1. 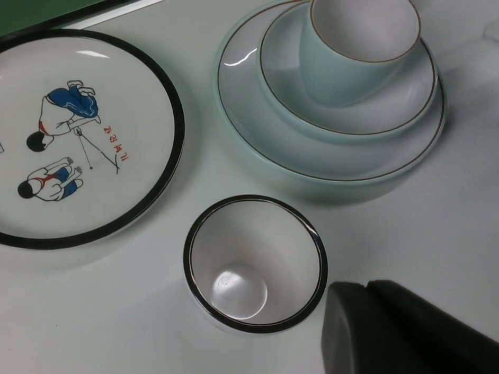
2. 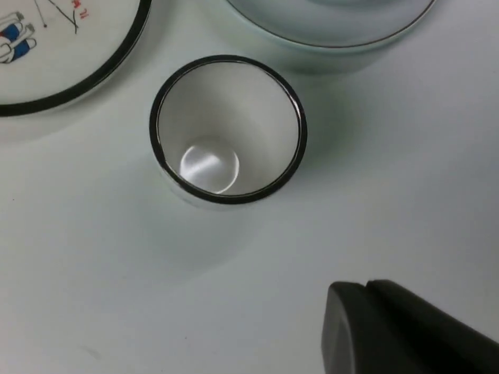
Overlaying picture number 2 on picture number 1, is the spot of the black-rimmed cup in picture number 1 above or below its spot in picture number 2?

below

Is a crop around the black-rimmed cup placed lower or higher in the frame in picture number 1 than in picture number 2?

lower

